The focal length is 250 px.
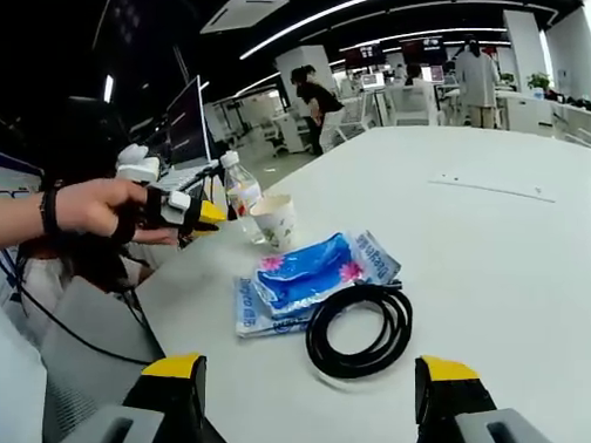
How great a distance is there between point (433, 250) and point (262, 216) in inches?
10.20

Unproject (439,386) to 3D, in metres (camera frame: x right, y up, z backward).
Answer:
(0.054, -0.061, -0.066)

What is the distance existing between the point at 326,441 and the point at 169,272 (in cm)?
47.9

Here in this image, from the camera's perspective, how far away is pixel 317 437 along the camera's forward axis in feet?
0.493

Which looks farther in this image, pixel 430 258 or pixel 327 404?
pixel 430 258

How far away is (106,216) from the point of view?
9.52 inches

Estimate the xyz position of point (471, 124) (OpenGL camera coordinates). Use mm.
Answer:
(2001, 1167, -2163)

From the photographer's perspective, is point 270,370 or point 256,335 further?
point 256,335

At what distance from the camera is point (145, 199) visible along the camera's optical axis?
0.947ft

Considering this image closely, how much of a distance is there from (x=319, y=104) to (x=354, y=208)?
269.6cm

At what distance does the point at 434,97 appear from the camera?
2.186 metres

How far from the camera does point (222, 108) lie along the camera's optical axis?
4772 mm

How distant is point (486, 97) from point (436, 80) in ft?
2.878

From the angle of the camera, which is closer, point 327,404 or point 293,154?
point 327,404

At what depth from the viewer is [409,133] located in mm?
890

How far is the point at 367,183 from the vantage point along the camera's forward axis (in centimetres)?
56.7

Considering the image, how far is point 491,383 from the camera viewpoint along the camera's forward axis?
12.9 cm
